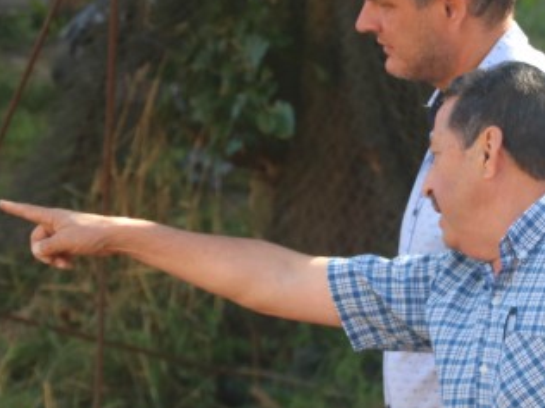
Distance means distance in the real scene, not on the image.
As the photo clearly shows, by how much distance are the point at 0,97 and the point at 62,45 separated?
2.00 ft

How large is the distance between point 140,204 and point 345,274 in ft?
18.8

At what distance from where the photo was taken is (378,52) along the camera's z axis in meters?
10.2

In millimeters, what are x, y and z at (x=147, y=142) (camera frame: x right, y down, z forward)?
(-365, -181, 10776)

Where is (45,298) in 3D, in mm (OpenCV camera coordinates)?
(-658, 275, 10700)

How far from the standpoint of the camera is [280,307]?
4900 mm

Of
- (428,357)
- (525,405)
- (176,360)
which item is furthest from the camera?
(176,360)

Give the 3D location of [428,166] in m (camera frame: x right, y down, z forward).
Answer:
(0.22, -0.05, 5.12)

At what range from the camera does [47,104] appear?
14.8 metres

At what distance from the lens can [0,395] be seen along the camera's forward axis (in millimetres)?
9933

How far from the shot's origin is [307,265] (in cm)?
492

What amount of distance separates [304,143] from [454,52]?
542 centimetres

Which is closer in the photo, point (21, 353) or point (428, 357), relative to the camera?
point (428, 357)

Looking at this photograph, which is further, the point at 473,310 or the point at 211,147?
the point at 211,147

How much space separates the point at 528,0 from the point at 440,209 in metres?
10.0

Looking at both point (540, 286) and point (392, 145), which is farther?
point (392, 145)

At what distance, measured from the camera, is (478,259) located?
178 inches

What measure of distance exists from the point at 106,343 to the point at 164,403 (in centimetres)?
39

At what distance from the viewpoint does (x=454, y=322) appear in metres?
4.58

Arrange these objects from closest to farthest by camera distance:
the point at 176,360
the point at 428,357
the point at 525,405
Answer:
the point at 525,405
the point at 428,357
the point at 176,360

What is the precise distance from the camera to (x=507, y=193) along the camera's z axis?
440 cm

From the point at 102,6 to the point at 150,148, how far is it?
1025mm

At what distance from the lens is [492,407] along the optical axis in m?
4.34
